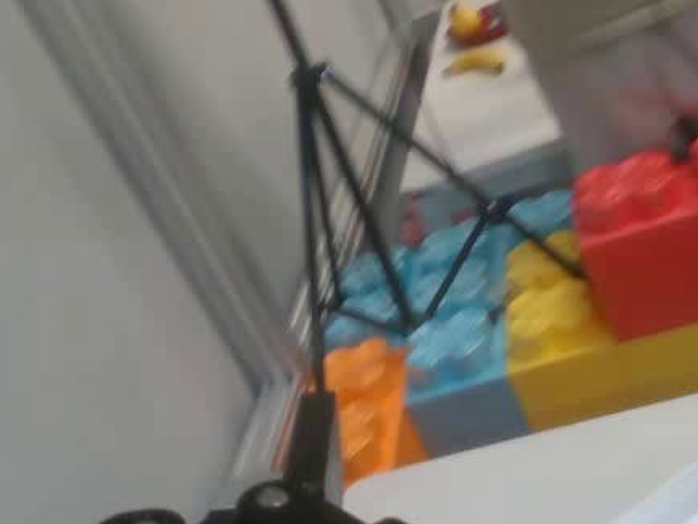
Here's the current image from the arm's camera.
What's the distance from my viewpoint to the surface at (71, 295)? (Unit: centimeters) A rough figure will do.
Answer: Approximately 107 centimeters.
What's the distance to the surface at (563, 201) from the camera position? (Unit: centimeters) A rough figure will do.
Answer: The surface at (563, 201) sits about 151 centimeters away.
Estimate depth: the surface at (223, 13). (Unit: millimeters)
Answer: It's roughly 1694 millimeters from the lens.
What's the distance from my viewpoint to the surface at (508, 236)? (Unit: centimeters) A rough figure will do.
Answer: Its depth is about 153 centimeters.
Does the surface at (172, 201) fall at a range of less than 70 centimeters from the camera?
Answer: nope
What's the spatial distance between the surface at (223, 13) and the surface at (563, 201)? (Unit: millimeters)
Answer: Looks like 670 millimeters.
